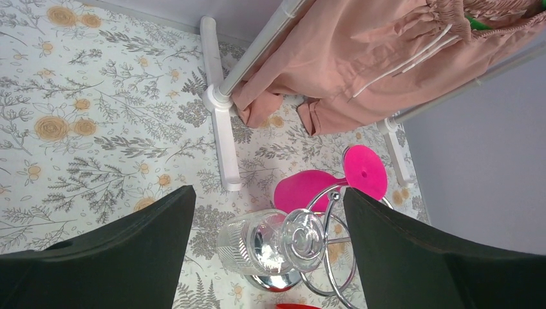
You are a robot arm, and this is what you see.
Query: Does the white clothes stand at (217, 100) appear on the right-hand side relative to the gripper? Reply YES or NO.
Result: NO
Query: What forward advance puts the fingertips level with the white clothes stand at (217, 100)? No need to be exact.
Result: about 34 centimetres
